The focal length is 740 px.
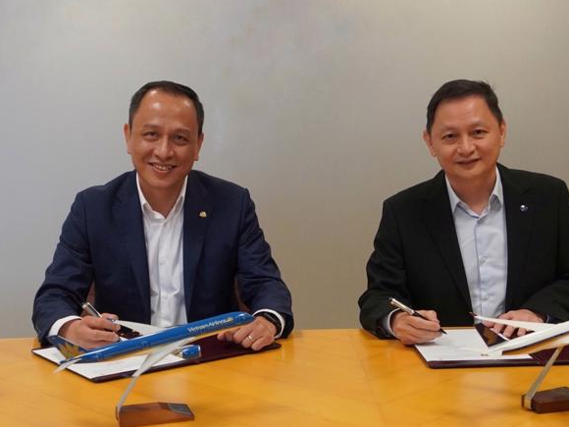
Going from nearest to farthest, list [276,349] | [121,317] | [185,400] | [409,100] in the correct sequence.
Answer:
[185,400] < [276,349] < [121,317] < [409,100]

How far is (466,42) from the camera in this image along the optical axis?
4782 mm

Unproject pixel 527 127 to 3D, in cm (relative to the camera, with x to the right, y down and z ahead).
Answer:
(160, -57, 483)

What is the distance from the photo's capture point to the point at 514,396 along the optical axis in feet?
6.53

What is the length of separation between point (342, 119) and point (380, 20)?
2.23 ft

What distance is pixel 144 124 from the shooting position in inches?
120

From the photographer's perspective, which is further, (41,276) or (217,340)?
(41,276)

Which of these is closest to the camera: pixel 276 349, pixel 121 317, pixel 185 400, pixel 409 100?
pixel 185 400

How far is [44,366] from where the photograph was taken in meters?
2.38

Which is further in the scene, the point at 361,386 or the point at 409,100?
the point at 409,100

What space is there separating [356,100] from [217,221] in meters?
1.97

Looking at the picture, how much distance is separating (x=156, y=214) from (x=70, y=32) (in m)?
2.11

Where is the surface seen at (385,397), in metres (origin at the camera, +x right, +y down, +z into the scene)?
(0.27, 0.50, 2.02)

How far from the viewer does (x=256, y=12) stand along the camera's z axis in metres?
4.77

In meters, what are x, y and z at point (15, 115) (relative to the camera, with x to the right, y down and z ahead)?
(-1.71, -0.62, 4.80)

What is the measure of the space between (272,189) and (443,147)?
2035mm

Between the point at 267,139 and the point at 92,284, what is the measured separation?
2.04m

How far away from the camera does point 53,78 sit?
480 cm

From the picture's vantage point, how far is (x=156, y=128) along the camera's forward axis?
3.04 meters

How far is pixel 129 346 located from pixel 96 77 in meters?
3.27

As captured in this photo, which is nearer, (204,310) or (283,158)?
(204,310)

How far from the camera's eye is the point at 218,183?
130 inches

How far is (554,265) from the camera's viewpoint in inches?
121
